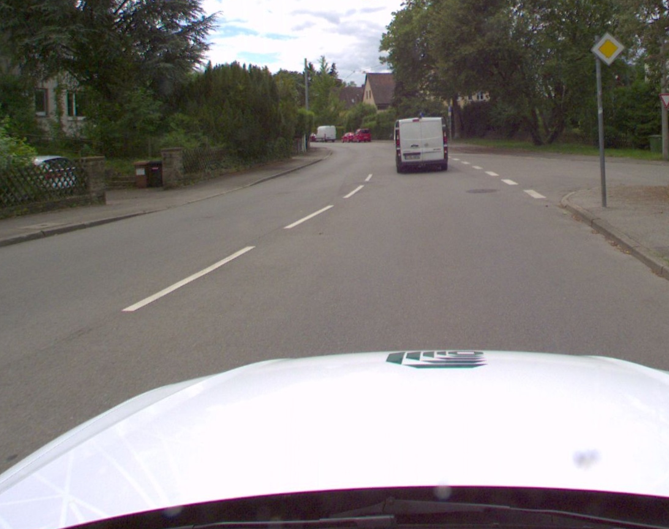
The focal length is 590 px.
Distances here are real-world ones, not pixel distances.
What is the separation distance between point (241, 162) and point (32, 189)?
11.8m

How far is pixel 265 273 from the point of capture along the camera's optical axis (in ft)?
22.8

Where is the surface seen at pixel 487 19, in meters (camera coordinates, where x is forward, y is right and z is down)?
(32.69, 9.12, -14.22)

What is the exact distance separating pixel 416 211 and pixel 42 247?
20.2ft

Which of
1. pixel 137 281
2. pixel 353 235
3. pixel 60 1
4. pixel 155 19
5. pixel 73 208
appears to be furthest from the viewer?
pixel 155 19

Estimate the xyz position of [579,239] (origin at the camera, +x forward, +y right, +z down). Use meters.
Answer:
(7.81, 3.34, -0.30)

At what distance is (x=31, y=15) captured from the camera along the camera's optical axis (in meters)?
23.9

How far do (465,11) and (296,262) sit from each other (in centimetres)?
3043

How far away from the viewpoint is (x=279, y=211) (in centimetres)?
1248

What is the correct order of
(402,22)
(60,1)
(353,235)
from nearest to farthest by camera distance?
1. (353,235)
2. (60,1)
3. (402,22)

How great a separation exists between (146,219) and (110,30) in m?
17.1

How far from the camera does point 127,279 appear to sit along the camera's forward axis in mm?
7119

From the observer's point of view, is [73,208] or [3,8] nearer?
[73,208]

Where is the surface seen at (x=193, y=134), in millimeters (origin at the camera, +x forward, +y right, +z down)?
(22924, -5195, -4868)

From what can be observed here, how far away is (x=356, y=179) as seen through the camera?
1944cm

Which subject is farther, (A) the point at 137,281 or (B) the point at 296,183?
(B) the point at 296,183

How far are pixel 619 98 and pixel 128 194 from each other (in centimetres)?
3058

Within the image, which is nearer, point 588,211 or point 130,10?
point 588,211

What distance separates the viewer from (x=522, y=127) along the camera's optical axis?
44478 millimetres

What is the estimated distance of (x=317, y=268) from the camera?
7.00 metres

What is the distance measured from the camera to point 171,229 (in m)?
11.3

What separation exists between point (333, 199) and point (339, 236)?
5210 millimetres

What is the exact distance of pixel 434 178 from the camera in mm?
18145
